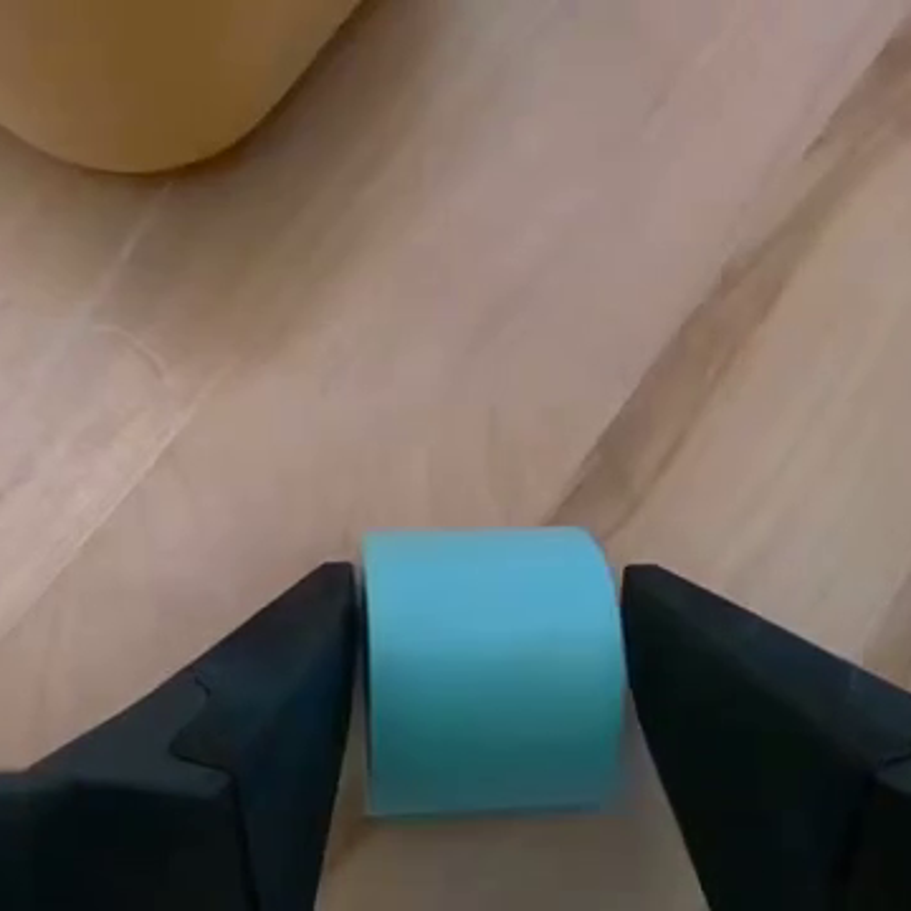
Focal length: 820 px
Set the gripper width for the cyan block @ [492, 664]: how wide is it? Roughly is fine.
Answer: 3 cm
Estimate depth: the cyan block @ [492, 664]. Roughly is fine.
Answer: 9 cm
